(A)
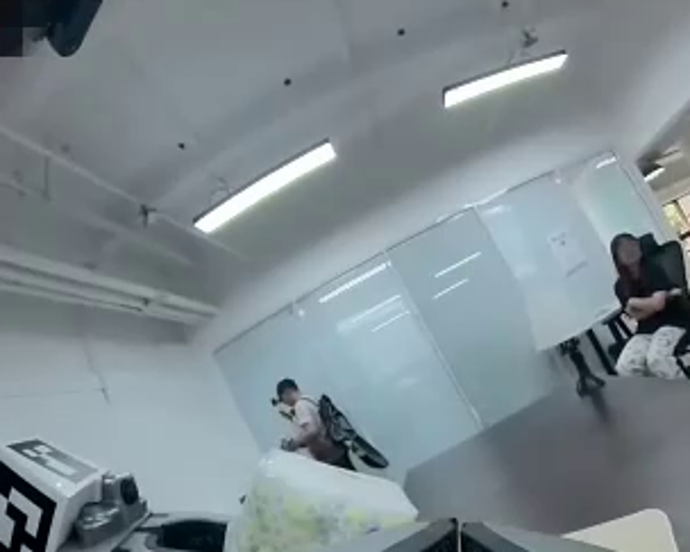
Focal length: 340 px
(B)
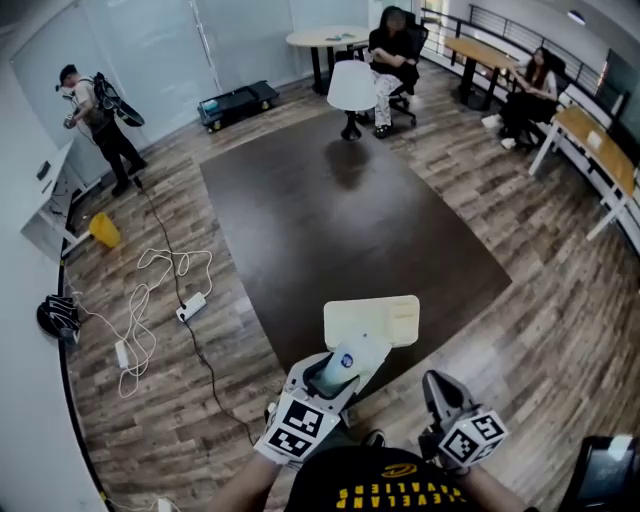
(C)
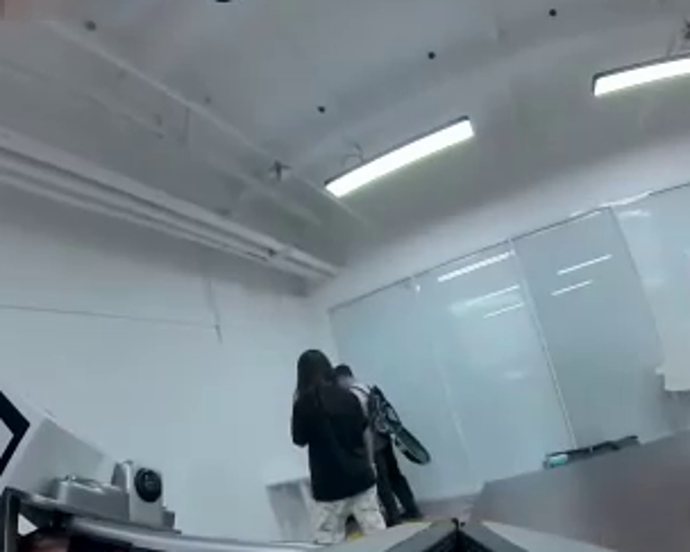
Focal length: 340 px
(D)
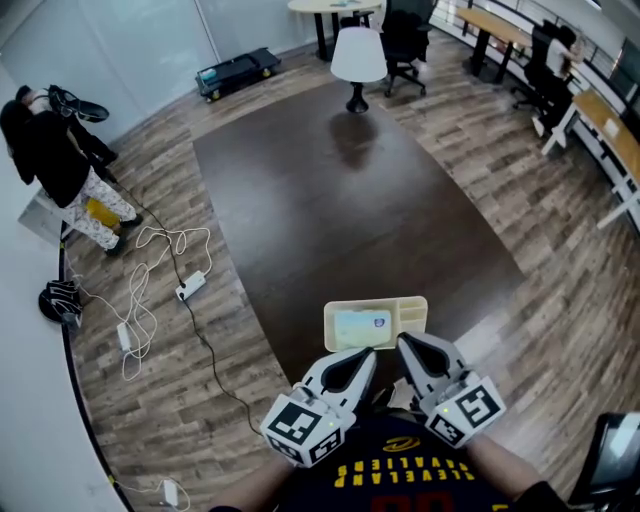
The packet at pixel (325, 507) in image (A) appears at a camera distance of 0.5 ft.
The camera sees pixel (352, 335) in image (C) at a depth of 12.2 ft.
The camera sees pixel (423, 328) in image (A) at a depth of 10.6 ft.
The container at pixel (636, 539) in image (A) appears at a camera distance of 0.5 ft.
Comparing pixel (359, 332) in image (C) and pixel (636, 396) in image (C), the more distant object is pixel (359, 332) in image (C).
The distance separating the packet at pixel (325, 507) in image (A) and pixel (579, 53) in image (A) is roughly 15.1 ft.
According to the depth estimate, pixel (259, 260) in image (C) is 10.7 ft from the camera.
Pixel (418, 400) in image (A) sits 10.1 ft from the camera.
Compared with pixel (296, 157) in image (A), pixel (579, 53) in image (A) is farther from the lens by 1.5 ft.
